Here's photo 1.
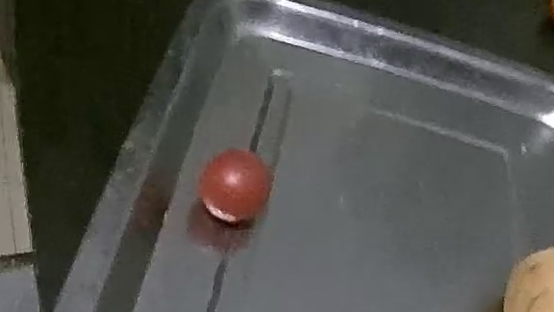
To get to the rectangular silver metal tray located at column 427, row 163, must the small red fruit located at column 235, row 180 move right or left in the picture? Right
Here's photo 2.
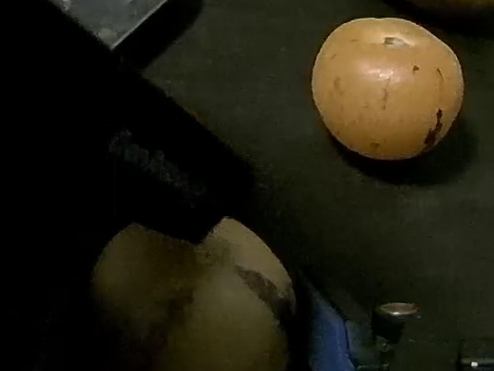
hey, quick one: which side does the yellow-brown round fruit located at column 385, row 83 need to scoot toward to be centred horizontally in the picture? Left
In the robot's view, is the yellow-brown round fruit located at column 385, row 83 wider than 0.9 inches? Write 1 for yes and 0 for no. 1
